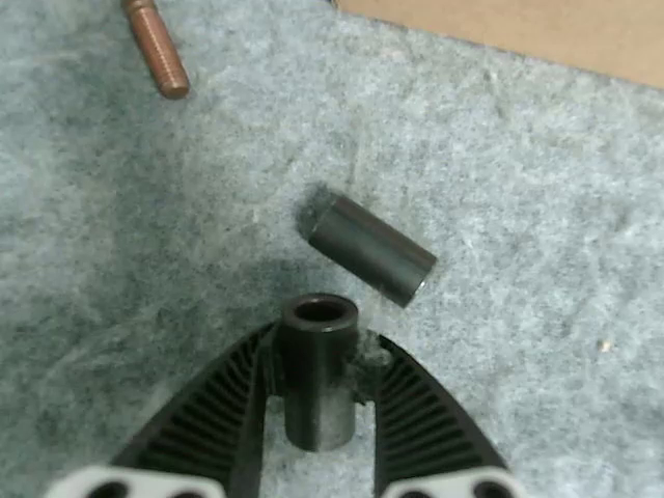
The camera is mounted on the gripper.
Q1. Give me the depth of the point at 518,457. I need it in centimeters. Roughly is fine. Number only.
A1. 13

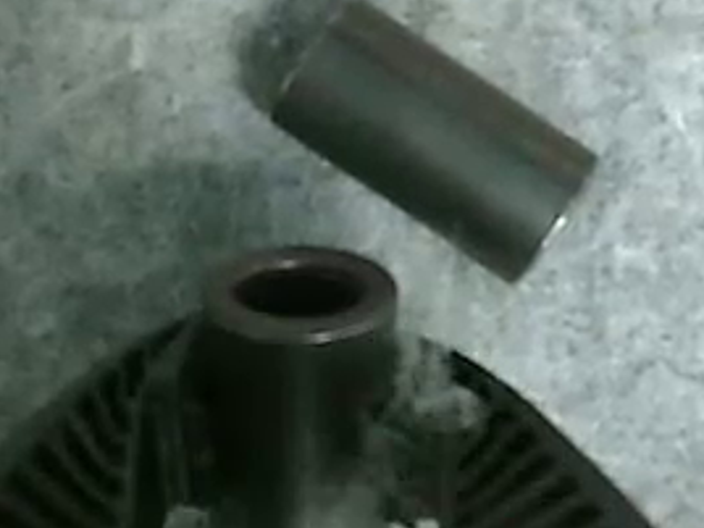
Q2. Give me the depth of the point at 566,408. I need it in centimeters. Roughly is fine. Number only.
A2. 14

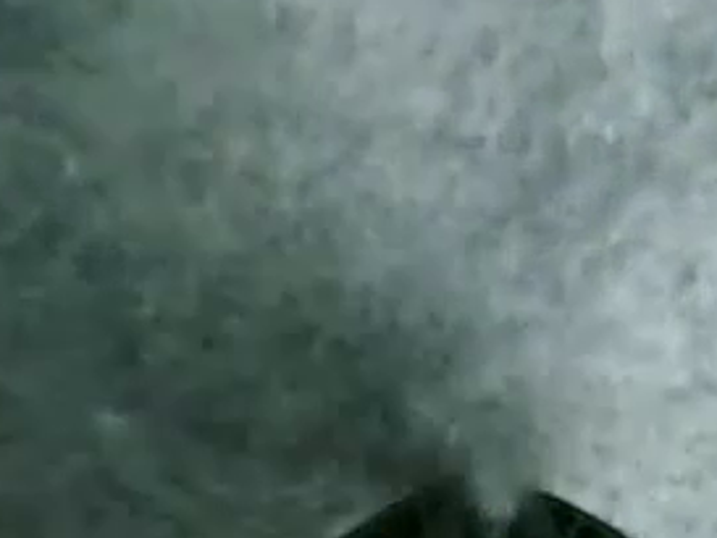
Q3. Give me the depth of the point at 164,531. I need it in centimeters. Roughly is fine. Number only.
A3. 13

